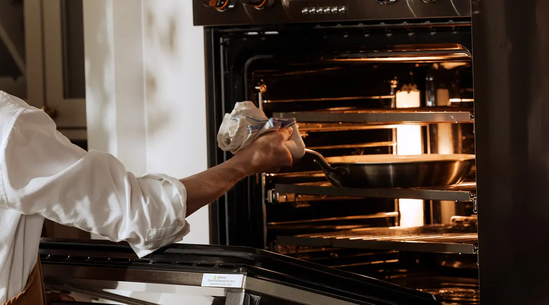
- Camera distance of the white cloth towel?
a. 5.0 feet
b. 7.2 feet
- a
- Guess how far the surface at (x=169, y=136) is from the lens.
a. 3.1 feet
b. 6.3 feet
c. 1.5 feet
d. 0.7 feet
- b
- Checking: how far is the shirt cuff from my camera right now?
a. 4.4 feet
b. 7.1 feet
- a
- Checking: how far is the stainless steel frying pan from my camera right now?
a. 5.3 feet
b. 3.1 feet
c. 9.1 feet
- a
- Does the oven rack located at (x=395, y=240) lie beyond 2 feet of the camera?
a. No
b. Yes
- b
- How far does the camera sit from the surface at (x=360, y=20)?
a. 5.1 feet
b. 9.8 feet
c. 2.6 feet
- a
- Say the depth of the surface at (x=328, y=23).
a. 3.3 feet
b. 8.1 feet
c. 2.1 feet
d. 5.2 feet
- d
